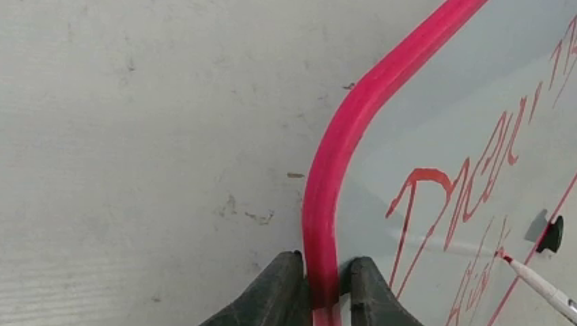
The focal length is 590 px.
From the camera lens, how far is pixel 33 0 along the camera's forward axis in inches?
14.63

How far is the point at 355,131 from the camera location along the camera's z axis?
0.12 meters

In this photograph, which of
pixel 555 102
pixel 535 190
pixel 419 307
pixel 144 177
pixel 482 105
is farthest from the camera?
pixel 144 177

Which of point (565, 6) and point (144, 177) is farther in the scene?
point (144, 177)

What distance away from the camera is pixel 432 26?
133 millimetres

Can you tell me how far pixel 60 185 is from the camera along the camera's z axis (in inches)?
13.31

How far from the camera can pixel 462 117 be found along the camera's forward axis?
0.555ft

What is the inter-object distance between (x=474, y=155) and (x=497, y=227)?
0.10 metres

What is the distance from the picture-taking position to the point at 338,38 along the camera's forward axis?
0.46m

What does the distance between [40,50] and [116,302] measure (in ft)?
0.50

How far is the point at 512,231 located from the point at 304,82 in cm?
19.0

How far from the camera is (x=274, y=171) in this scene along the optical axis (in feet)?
1.30

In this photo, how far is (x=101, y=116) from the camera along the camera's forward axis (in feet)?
1.19

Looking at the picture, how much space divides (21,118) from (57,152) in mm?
27

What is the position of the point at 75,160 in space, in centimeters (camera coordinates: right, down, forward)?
(-11.9, -0.1, 34.6)

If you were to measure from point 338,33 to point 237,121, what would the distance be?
12.2 cm

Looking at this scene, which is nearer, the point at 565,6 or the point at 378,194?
the point at 378,194

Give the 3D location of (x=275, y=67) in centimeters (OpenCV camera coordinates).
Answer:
(-0.8, -6.8, 42.7)

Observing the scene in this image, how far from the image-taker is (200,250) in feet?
1.17

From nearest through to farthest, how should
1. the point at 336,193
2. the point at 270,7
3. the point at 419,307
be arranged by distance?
the point at 336,193
the point at 419,307
the point at 270,7

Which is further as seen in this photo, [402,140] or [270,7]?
[270,7]

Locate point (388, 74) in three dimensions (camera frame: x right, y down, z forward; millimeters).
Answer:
(21, -18, 123)

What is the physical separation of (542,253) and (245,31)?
29.9 cm
